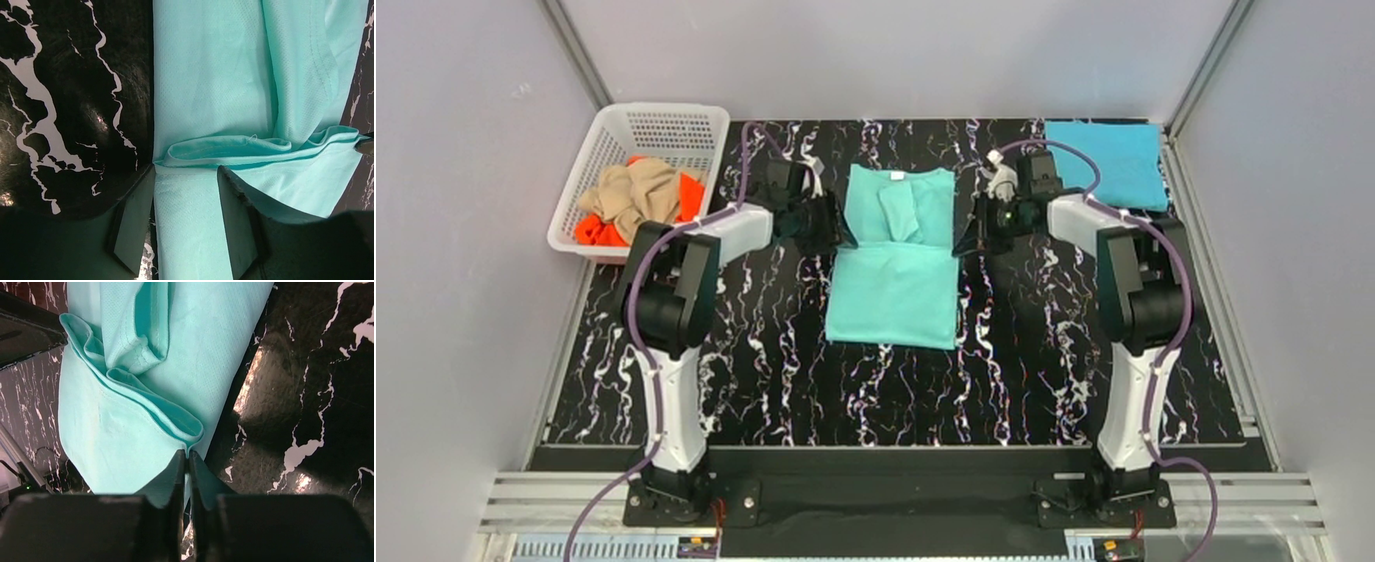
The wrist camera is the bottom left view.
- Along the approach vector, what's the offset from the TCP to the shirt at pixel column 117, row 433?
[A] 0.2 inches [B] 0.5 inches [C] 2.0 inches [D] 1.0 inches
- C
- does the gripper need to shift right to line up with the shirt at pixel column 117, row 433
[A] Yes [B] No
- B
